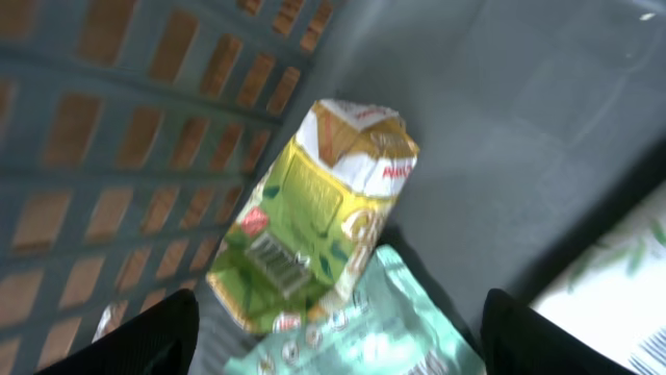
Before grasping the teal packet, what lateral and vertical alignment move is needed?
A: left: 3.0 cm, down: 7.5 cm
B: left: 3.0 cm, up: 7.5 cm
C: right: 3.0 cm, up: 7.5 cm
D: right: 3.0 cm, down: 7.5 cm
D: right: 3.0 cm, down: 7.5 cm
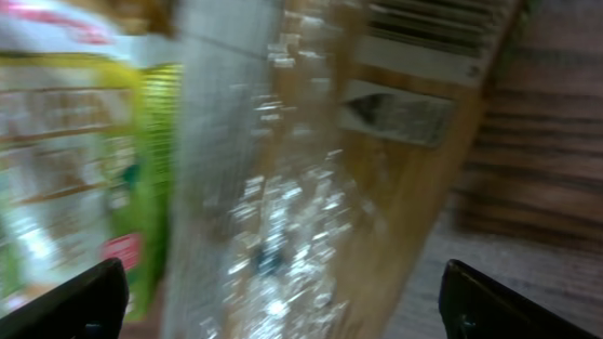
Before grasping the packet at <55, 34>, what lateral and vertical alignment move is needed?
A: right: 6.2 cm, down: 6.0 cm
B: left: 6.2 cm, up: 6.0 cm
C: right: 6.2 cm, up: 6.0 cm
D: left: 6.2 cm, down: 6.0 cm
B: left: 6.2 cm, up: 6.0 cm
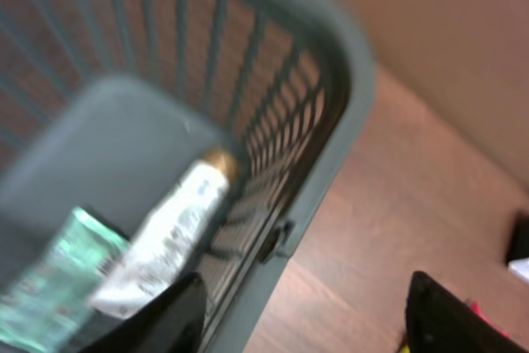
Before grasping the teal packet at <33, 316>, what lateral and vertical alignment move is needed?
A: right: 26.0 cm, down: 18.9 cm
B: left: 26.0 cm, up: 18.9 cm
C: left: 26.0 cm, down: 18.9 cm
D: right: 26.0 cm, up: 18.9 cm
C: left: 26.0 cm, down: 18.9 cm
